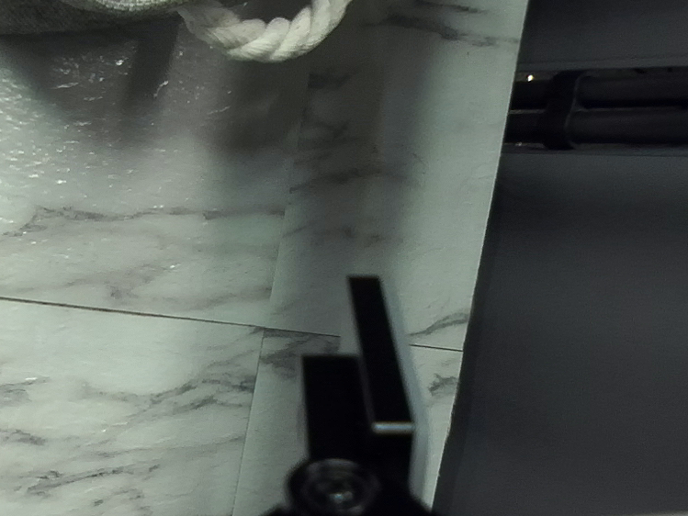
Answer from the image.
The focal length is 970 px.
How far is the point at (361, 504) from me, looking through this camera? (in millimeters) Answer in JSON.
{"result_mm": 100}
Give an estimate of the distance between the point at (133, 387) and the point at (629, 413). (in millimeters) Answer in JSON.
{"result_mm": 294}
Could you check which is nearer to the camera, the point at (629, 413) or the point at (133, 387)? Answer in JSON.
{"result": "point at (133, 387)"}
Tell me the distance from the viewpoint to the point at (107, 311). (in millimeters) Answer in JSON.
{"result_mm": 456}
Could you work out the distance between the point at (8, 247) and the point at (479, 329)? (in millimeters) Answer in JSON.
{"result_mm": 341}
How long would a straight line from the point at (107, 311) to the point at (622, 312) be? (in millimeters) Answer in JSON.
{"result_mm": 308}
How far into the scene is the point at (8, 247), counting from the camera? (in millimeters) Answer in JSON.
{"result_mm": 421}
